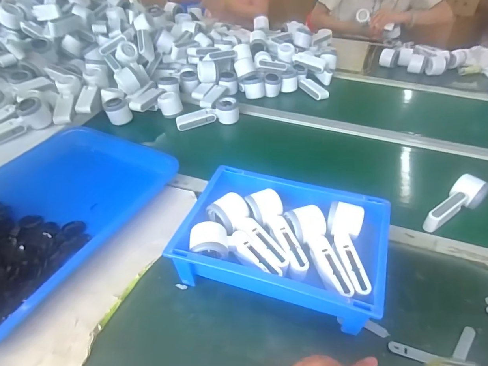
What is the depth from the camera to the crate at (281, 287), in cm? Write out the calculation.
Opposite edges: (166, 244), (385, 293)
Real span across the view ~ 36.5 cm
Apparent span = sqrt((385 - 166)**2 + (293 - 244)**2) = 224 px
Focal length ~ 310 px
Depth = focal length * real span / apparent span = 310 * 36.5 / 224 = 50.5 cm
